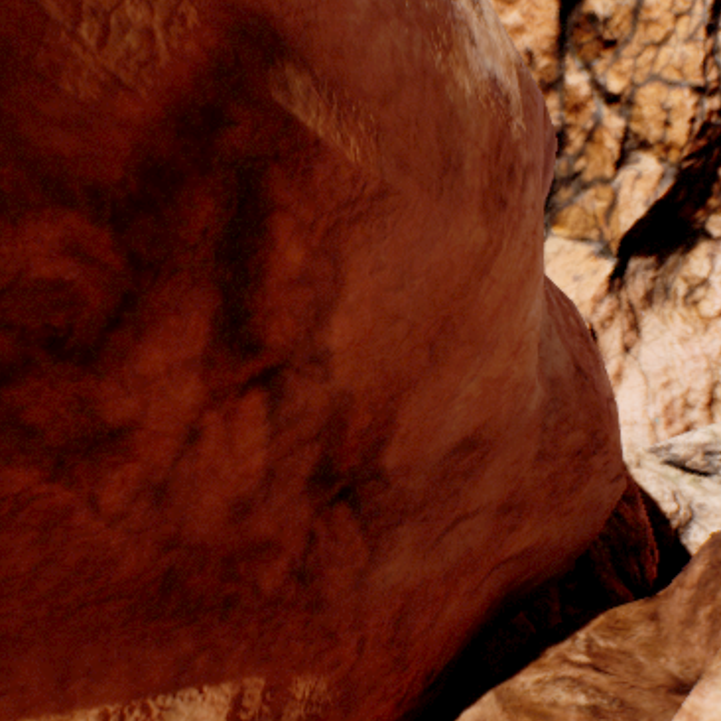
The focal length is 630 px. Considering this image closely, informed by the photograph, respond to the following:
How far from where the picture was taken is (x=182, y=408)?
3188mm

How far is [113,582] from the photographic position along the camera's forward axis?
348 cm

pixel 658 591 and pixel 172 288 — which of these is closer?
pixel 172 288

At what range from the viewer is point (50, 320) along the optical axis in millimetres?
2559

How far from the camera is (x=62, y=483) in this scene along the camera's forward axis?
2965mm

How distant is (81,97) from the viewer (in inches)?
90.9

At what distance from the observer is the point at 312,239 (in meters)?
3.18

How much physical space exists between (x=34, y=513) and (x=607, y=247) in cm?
2301

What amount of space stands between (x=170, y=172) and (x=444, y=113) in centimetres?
183

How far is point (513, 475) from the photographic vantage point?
254 inches

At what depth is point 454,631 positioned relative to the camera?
655 centimetres

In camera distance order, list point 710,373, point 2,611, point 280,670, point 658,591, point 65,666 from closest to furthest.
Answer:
point 2,611
point 65,666
point 280,670
point 658,591
point 710,373

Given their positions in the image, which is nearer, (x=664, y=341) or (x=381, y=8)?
(x=381, y=8)

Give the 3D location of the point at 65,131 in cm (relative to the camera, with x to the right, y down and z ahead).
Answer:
(-101, -78, 232)

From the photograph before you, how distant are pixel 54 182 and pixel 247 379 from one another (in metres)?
1.34

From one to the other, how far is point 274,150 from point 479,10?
2.94m

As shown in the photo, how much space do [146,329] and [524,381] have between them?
3845mm

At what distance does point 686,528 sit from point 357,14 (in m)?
21.3

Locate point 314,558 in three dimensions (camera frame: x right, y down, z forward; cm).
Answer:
(-33, 145, 449)

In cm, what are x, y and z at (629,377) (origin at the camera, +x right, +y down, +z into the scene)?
(956, 66, 2200)

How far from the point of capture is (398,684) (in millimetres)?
5801

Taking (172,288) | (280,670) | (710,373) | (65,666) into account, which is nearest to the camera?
(172,288)

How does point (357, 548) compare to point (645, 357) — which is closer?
point (357, 548)
